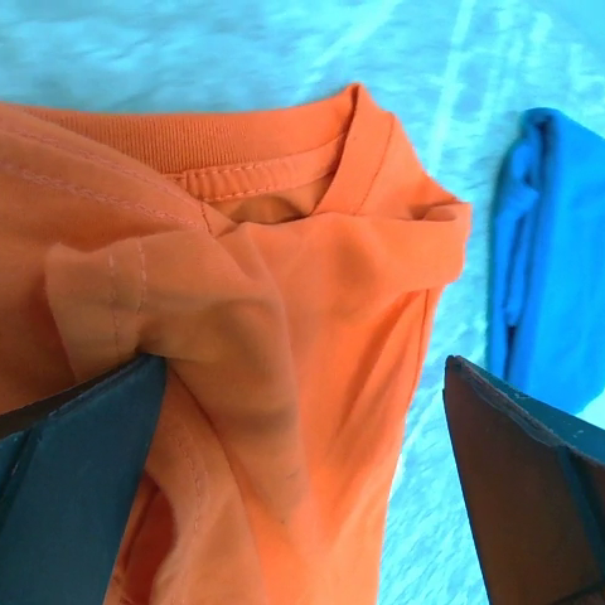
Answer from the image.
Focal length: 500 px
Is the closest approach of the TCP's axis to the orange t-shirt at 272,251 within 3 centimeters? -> Yes
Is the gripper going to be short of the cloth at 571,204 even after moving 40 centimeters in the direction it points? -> No
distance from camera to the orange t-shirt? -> The camera is 16.2 centimeters from the orange t-shirt.
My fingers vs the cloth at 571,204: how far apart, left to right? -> Something like 16.8 centimeters to the right.
